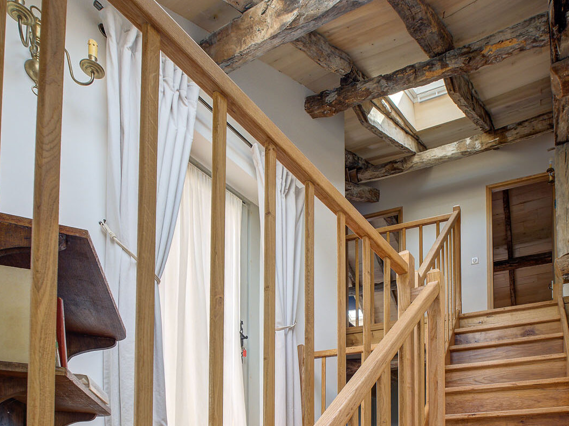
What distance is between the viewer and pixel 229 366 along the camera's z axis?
398cm

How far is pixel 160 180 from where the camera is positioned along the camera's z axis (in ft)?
9.96

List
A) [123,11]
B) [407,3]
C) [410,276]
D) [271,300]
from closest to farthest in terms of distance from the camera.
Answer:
1. [123,11]
2. [271,300]
3. [410,276]
4. [407,3]

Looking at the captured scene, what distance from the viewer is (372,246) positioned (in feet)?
6.04

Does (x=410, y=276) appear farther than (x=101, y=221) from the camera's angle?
No

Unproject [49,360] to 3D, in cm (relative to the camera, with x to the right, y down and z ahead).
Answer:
(-33, 21, 85)

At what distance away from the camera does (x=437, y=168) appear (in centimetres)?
660

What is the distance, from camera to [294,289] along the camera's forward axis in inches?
151

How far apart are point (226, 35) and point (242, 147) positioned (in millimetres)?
736

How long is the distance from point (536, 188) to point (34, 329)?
260 inches

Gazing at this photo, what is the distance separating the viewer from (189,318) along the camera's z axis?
3595 mm

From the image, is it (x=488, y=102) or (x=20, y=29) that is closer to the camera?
(x=20, y=29)

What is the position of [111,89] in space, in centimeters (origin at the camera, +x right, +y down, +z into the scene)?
(-86, -62, 304)

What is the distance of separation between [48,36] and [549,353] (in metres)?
3.95

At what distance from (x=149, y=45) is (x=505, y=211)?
6.57 metres

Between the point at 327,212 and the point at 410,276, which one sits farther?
the point at 327,212

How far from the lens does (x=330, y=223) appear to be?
5.04 m

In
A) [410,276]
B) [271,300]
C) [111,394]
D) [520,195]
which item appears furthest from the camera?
[520,195]

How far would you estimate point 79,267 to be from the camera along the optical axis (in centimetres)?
156

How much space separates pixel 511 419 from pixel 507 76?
293cm

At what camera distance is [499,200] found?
6.92 m

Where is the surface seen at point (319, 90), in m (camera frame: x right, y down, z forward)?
(0.30, -1.05, 5.17)

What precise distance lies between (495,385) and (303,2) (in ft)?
8.22
